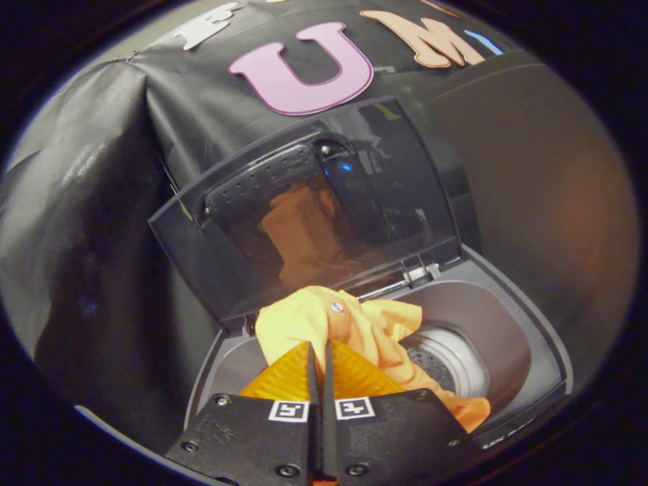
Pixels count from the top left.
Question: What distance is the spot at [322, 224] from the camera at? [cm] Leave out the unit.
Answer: 22.5

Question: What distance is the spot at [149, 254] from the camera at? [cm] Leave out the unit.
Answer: 31.9

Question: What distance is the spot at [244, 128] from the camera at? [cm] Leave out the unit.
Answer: 41.2

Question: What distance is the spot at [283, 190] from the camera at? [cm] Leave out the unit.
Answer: 20.9

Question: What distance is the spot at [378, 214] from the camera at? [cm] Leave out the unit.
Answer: 21.8

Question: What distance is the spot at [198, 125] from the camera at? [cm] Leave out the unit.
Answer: 39.1

